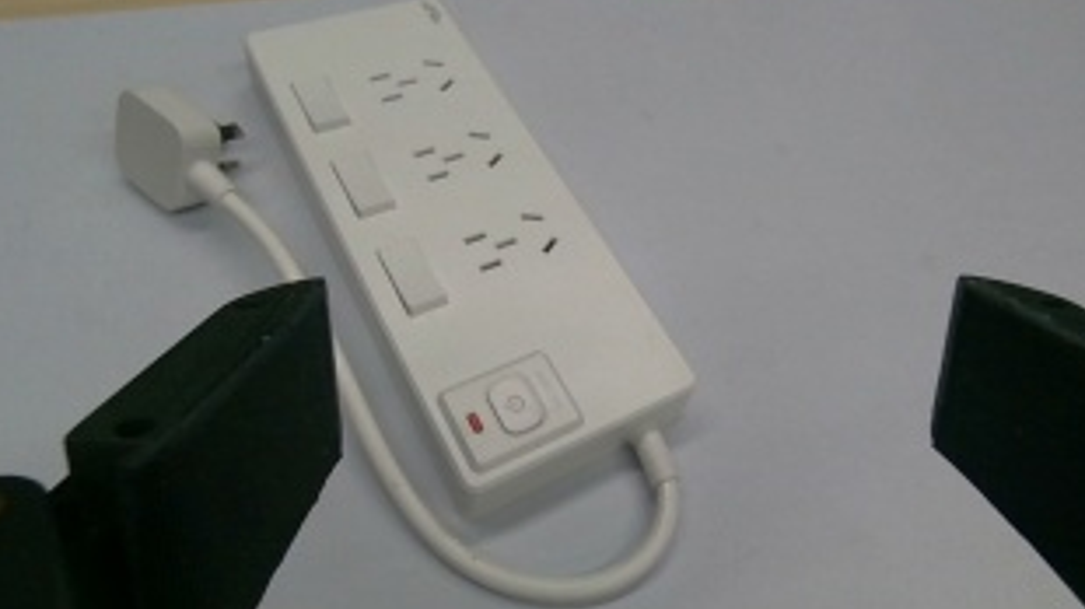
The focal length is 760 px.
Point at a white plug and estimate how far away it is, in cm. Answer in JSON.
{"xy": [173, 138], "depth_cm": 25.9}
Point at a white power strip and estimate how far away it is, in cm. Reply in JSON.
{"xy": [544, 365], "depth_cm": 24.4}
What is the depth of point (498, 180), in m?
0.28
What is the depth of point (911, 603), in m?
0.25
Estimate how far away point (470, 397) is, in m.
0.23
